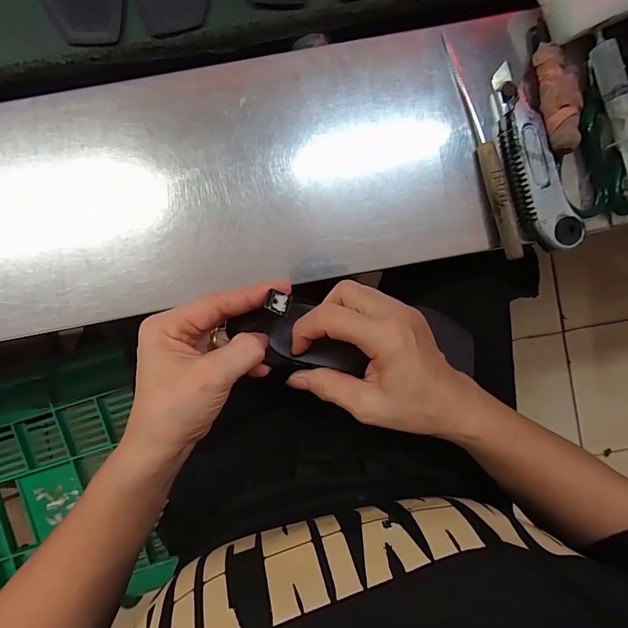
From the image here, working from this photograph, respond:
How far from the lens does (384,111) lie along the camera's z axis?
322 mm

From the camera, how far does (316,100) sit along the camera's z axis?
1.053 feet

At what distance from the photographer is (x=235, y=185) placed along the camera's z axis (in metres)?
0.32

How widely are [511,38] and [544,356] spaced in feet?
3.59

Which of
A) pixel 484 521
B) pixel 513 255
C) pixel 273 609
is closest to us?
pixel 273 609

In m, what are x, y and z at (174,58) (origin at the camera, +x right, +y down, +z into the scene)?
(-0.126, -0.232, 0.338)

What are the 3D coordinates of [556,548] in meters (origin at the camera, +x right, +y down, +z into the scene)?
(0.134, 0.130, 0.206)

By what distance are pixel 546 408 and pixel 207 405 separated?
4.322 feet

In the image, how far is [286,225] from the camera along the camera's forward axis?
328 mm

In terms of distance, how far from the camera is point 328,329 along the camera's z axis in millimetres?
241

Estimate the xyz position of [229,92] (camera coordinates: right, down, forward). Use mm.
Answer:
(-73, -190, 320)

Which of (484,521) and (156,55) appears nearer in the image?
(484,521)

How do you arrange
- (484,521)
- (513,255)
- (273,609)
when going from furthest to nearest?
(513,255)
(484,521)
(273,609)

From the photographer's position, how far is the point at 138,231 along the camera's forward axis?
0.32 m

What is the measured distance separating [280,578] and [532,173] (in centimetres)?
34.4

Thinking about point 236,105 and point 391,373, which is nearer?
point 391,373

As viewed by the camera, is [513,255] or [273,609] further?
[513,255]

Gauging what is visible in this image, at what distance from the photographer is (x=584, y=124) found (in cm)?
32.7

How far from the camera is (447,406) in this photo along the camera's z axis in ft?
0.80

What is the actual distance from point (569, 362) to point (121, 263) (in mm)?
1302

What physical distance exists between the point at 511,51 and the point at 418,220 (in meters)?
0.17

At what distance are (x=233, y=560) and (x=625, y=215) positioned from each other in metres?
0.41

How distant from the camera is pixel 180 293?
32.7cm
